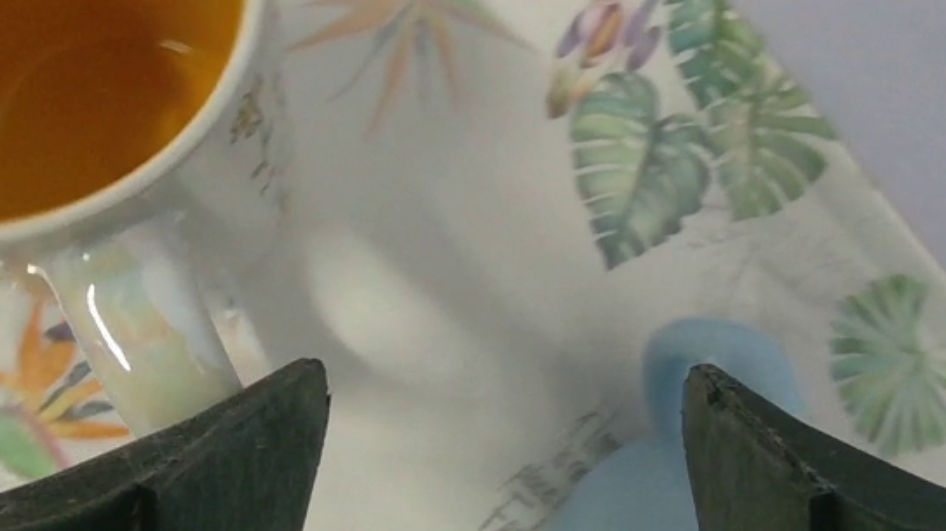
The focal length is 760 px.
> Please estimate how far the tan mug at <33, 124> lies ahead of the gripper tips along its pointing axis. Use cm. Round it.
Around 9cm forward.
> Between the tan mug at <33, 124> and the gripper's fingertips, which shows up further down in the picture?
The gripper's fingertips are further down in the picture.
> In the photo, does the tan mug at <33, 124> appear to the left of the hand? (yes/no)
Yes
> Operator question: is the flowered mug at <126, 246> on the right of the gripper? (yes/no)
No
